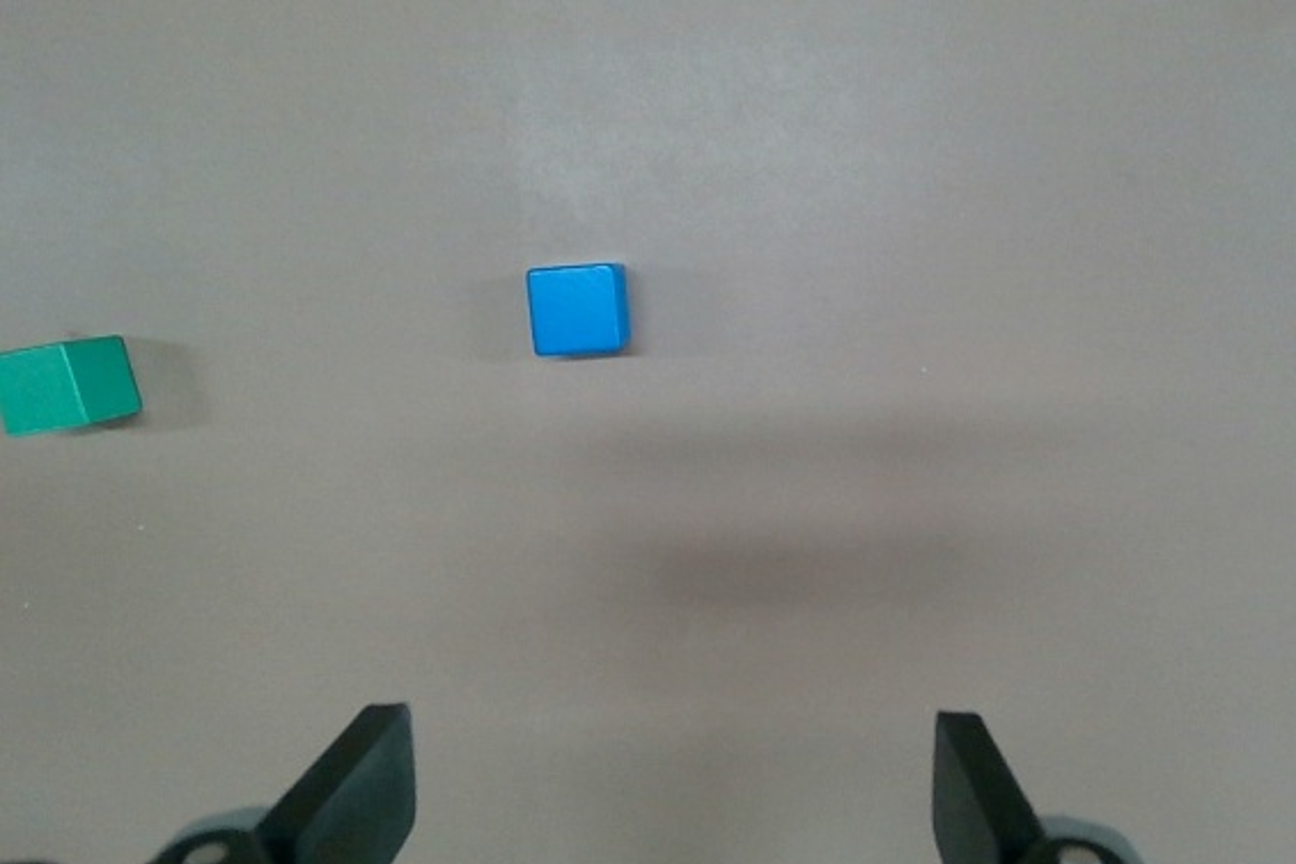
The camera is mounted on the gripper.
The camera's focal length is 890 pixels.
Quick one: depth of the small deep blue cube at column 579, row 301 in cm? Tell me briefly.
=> I'd say 50.5 cm.
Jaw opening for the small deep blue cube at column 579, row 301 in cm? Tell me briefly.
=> Something like 5.5 cm.
